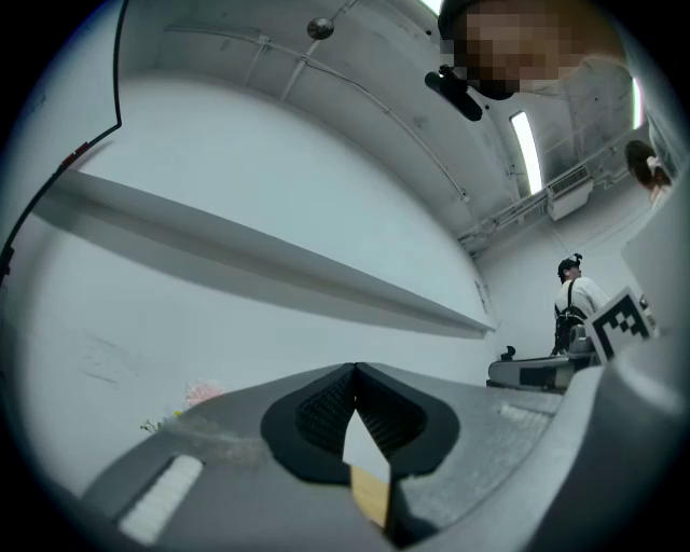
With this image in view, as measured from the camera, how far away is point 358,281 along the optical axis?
67.5 centimetres

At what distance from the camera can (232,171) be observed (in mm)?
424

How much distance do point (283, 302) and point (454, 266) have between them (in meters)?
1.674

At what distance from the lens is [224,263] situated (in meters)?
0.462

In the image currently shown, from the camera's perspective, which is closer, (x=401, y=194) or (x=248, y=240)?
(x=248, y=240)

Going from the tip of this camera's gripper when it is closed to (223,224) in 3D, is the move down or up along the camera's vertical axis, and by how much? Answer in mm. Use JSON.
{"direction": "up", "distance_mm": 205}

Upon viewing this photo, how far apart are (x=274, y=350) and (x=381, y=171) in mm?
1633

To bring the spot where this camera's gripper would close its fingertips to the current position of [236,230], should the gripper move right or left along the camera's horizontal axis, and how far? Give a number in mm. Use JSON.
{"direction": "left", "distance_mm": 330}

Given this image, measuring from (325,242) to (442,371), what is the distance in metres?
1.140

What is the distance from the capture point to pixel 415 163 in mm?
1522

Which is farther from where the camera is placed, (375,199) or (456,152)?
(456,152)

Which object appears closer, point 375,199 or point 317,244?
point 317,244

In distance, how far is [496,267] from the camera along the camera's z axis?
95.92 inches

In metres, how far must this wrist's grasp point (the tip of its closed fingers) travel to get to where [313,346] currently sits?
0.488

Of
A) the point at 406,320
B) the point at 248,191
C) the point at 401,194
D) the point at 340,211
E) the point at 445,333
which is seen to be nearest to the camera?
the point at 248,191

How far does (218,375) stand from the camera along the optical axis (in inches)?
13.21

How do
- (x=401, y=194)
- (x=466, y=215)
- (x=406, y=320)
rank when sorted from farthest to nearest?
(x=466, y=215) → (x=401, y=194) → (x=406, y=320)

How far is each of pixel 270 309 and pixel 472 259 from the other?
3566 mm

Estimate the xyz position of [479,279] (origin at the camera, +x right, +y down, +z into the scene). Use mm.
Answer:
(2228, 31, 2338)

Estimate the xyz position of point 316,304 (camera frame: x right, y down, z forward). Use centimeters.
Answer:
(-12.4, 10.3, 61.5)

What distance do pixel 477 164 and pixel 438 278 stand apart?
6.079 ft

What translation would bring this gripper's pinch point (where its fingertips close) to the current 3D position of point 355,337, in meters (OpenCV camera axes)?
(0.020, 0.200, 0.550)

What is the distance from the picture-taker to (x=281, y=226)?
18.30 inches

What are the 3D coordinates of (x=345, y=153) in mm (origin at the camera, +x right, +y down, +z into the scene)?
(-23, -956, 1068)

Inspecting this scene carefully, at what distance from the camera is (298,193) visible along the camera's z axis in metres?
0.570

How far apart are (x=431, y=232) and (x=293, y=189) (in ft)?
4.596

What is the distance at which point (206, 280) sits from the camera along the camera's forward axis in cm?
40.9
